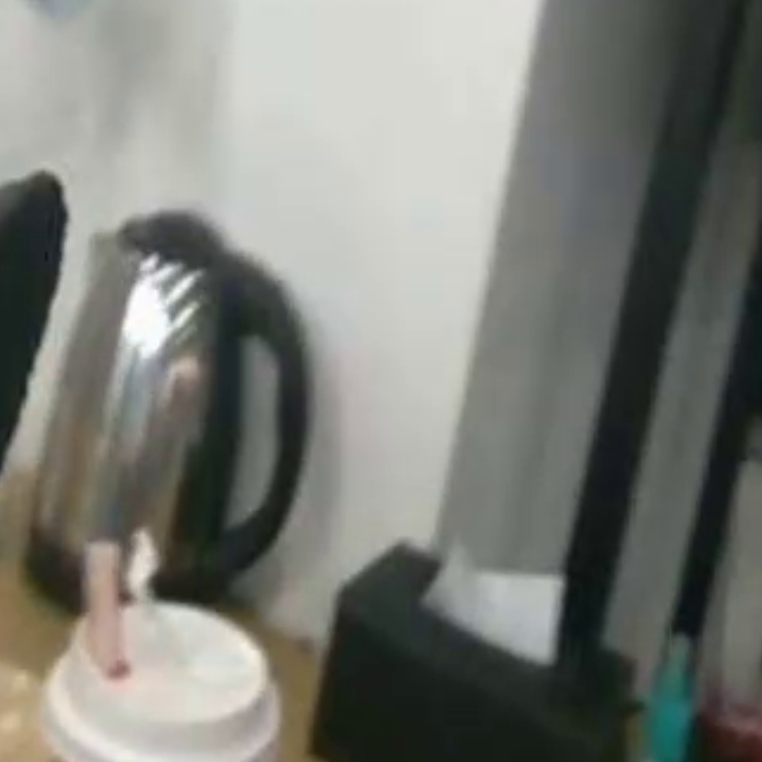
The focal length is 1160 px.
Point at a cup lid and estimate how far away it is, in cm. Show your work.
Pixel: (172, 732)
Opposite edges: (43, 705), (276, 705)
Span in the image = 276 - 43 = 233 px
Physical span ~ 8.4 cm
Distance = focal length * physical span / span in the image = 1160 * 8.4 / 233 = 41.8 cm
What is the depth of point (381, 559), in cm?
87.4
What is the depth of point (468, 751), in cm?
77.8
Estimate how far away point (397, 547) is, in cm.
90.5
